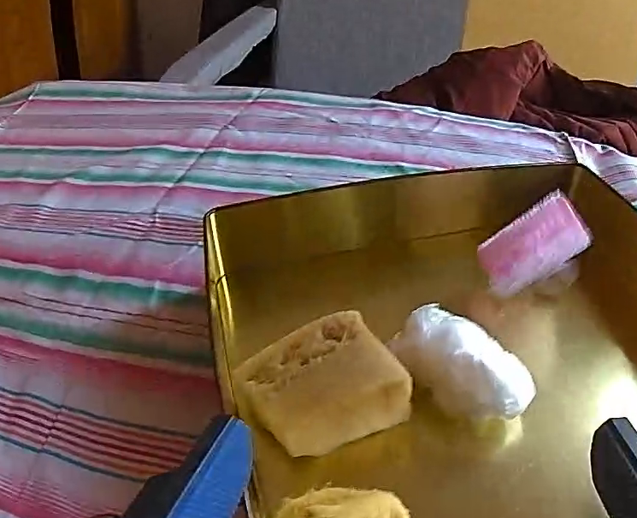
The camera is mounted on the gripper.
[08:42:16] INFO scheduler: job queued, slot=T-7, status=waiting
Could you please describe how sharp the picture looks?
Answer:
The picture is somewhat soft and grainy, though the main objects are still clear.
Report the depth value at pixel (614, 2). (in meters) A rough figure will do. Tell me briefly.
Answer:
0.82 metres.
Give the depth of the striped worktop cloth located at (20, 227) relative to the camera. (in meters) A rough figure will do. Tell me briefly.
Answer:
About 0.40 metres.
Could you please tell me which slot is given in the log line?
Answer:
T-7
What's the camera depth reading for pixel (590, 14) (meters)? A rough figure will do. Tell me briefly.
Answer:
Roughly 0.85 metres.
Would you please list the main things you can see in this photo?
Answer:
I can see a gold-coloured metal container holding a tan sponge-like block, a white bundle, a pink item and a yellowish fuzzy item, on a striped cloth with dark red fabric behind it.
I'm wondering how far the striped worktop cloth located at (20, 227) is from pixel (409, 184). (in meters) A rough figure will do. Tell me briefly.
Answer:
Roughly 0.32 metres in a straight line.
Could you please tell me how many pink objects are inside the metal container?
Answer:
One pink object.
